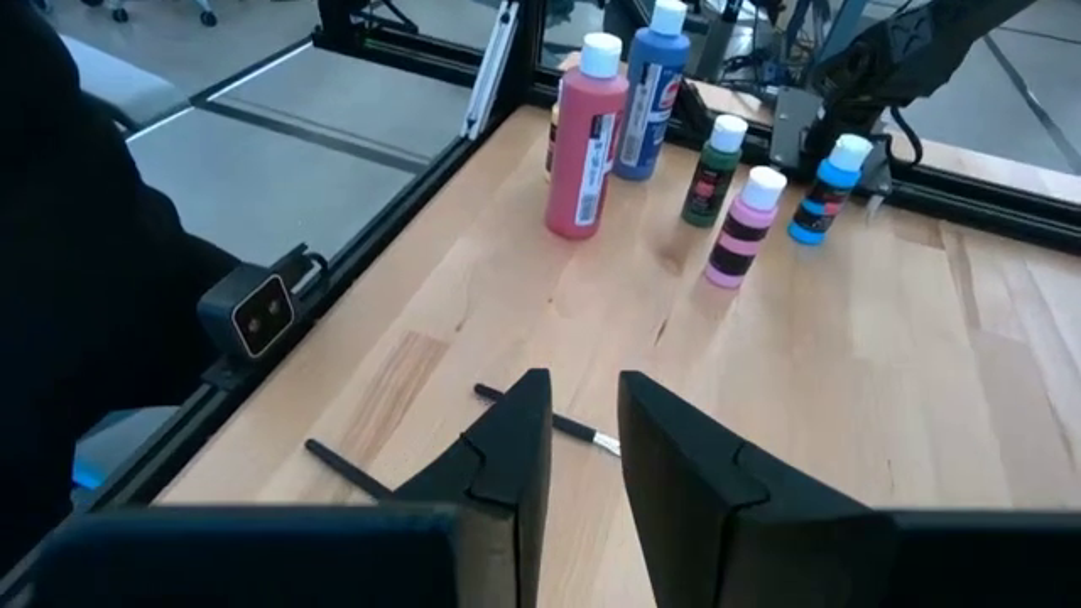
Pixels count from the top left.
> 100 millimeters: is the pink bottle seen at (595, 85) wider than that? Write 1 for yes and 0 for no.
0
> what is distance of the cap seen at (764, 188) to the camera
about 398 millimeters
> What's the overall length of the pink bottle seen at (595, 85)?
about 163 millimeters
